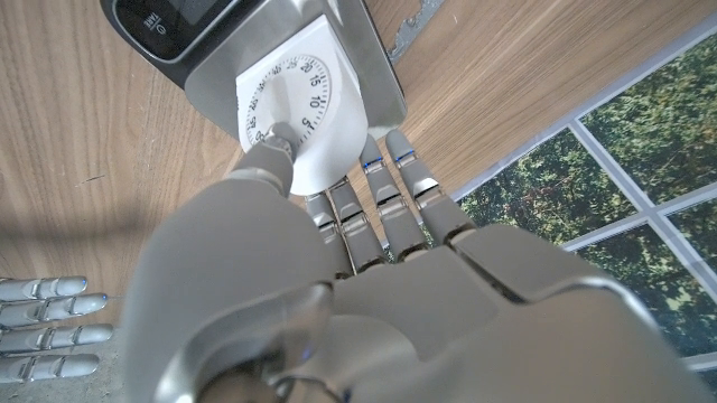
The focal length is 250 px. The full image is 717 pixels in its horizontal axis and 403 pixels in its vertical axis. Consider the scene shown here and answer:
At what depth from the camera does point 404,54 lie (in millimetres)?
228

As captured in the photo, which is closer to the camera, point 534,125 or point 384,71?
point 384,71

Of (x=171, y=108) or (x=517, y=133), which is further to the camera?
(x=517, y=133)

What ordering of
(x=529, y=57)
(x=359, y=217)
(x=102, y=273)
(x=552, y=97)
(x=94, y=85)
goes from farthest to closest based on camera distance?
(x=102, y=273), (x=552, y=97), (x=529, y=57), (x=94, y=85), (x=359, y=217)

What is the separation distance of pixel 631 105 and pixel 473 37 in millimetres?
234

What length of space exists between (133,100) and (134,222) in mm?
196

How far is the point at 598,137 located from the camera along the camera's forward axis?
0.32m

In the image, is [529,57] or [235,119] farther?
[529,57]

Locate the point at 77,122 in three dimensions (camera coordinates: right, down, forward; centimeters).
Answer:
(-23.9, -6.8, 21.8)

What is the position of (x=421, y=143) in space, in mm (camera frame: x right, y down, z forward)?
(90, -76, 329)

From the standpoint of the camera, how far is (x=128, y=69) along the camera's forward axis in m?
0.19

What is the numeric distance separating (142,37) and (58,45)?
0.07 m

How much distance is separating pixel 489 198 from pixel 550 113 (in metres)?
0.13

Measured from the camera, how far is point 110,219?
0.33m

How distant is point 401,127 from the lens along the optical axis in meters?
0.30

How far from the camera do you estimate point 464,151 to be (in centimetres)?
36.0

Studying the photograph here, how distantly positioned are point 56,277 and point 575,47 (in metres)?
0.77

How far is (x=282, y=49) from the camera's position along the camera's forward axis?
163mm

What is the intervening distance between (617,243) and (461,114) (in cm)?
22.9

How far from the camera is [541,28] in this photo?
0.767ft

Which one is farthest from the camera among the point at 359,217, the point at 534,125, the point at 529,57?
the point at 534,125

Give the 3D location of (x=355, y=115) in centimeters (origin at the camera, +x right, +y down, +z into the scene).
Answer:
(0.1, -4.5, 13.4)

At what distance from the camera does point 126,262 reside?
417 millimetres
